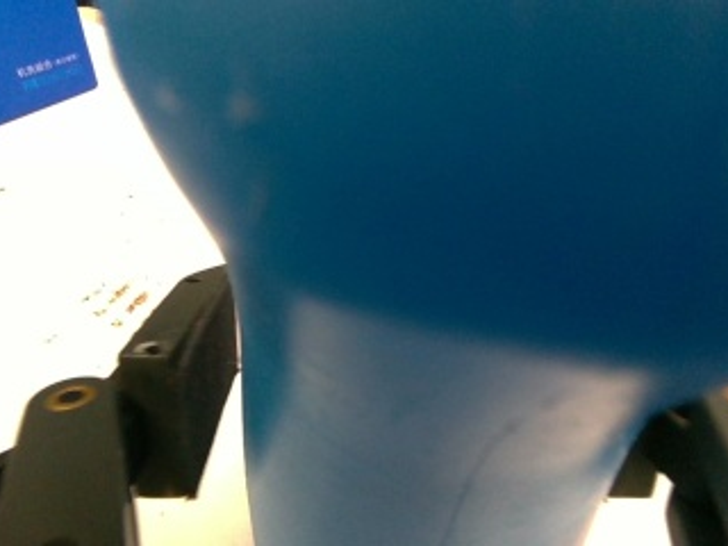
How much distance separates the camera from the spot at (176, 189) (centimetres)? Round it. 27
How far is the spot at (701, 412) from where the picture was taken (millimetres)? 66
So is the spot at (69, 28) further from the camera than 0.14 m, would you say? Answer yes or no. yes
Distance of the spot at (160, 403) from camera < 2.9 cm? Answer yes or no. no
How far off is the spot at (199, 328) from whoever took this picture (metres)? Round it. 0.08
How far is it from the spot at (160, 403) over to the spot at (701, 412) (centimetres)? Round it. 7
